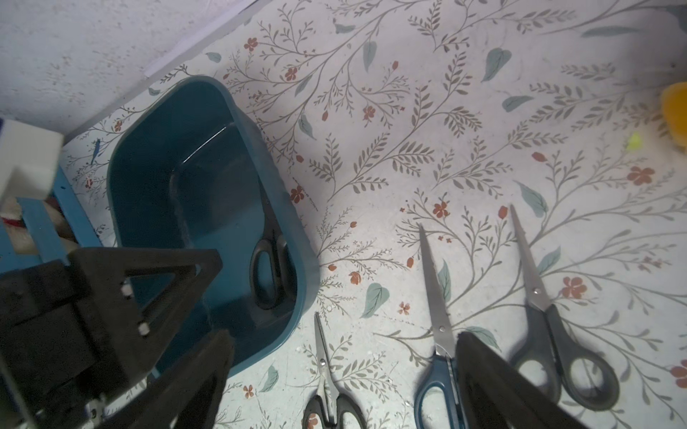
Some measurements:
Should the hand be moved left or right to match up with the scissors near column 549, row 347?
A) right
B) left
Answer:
A)
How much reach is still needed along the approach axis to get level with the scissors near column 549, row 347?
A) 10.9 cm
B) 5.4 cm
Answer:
B)
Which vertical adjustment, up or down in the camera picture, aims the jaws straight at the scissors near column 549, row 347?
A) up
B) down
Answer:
B)
